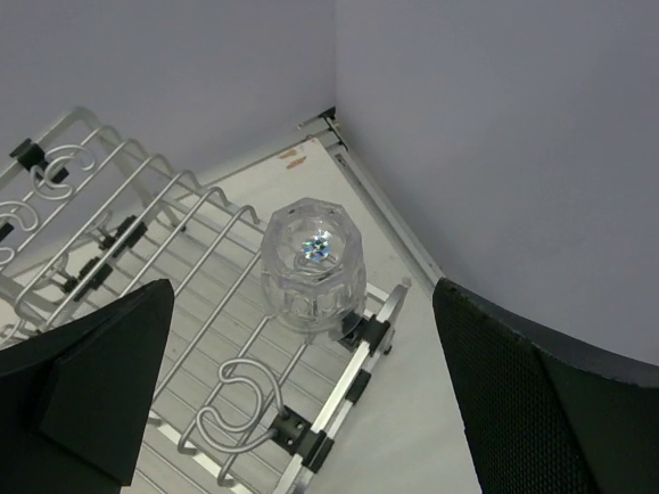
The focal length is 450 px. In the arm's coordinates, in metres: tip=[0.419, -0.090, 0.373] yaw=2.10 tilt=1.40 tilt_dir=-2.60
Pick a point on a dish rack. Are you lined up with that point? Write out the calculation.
Dish rack: pixel (232, 397)
Where the gripper would land if lowered straight down: (336, 418)
Gap right in the picture ≈ -0.110 m
Gap up in the picture ≈ 0.022 m
Picture right, in the arm's axes = (cos(yaw), sin(yaw)) = (cos(2.10), sin(2.10)) = (-0.505, 0.863)
Picture up, in the arm's axes = (-sin(yaw), cos(yaw)) = (-0.863, -0.505)
Move = gap right × picture right + gap up × picture up = -0.110 × (-0.505, 0.863) + 0.022 × (-0.863, -0.505) = (0.037, -0.106) m
Goal = tip + move = (0.419, -0.090) + (0.037, -0.106) = (0.456, -0.196) m
Length of the move = √(0.037² + (-0.106)²) = 0.112 m
Lined up (within 0.02 m)? 0.112 ≥ 0.02, so no
